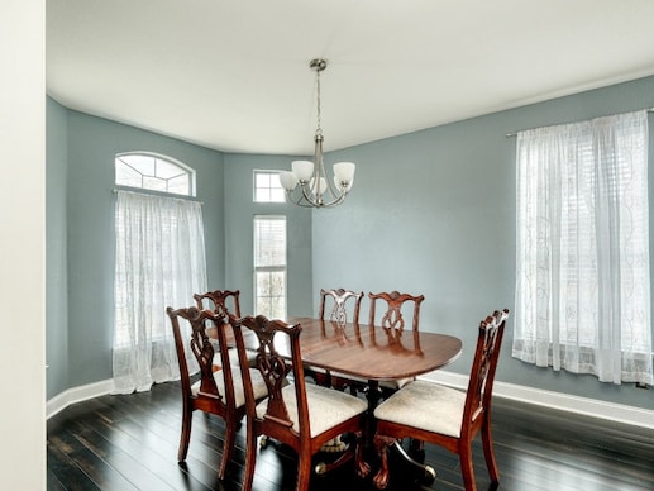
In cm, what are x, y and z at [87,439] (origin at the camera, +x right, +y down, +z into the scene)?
(-174, 142, 276)

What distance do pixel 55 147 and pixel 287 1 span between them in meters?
2.53

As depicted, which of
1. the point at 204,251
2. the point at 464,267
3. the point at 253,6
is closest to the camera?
the point at 253,6

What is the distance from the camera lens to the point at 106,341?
3.77 meters

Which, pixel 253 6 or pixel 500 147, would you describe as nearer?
pixel 253 6

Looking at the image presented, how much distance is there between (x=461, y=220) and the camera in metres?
3.87

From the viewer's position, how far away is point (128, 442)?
2729 mm

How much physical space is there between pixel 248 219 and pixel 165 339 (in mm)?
1790

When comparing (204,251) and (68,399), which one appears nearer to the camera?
(68,399)

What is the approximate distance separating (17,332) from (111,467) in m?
2.01

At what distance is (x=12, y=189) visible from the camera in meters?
0.92

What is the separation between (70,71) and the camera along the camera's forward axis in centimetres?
284

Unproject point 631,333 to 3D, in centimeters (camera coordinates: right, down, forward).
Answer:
(238, 69, 289)

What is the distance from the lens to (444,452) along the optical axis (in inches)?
99.0

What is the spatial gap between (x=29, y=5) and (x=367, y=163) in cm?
394

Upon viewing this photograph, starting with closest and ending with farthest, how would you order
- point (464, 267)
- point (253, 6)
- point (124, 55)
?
point (253, 6) → point (124, 55) → point (464, 267)

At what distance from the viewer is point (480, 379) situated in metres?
1.93

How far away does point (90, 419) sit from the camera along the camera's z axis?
312 cm

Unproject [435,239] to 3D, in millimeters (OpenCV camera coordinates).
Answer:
(1172, -57, 4039)

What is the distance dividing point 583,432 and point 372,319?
5.83 feet

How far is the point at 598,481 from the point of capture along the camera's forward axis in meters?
2.16

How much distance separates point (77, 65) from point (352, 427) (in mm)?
3073
